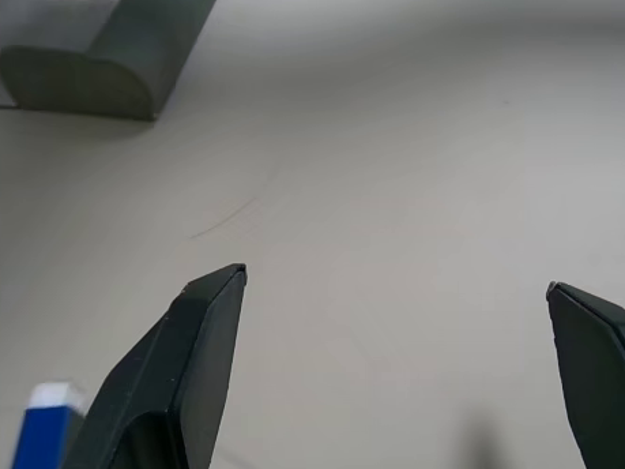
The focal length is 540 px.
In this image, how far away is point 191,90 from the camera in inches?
8.81

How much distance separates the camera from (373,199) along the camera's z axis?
7.37 inches

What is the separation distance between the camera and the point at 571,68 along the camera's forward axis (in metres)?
0.23

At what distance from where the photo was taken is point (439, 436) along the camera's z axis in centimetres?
13.2

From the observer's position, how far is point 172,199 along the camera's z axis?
0.19 metres

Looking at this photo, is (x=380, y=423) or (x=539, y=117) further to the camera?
(x=539, y=117)

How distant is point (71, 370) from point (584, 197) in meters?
0.17

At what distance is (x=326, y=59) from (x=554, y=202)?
0.11 metres

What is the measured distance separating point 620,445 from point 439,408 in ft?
0.18

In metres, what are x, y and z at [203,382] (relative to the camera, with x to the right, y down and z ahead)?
(-0.019, 0.025, 0.093)

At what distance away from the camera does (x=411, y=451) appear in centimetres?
13.0

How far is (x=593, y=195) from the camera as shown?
0.610 ft

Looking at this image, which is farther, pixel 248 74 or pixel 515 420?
pixel 248 74

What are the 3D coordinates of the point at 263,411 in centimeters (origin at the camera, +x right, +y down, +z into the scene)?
(-1.3, 4.6, 14.0)

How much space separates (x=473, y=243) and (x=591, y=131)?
7.9 centimetres

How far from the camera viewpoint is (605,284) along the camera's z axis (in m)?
0.16

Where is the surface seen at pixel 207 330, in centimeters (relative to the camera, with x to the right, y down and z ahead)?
(-1.8, 1.7, 9.7)

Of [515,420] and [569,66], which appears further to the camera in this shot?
[569,66]

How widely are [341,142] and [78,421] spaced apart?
0.13 meters

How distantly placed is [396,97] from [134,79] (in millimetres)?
99

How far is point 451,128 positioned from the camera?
8.22 inches
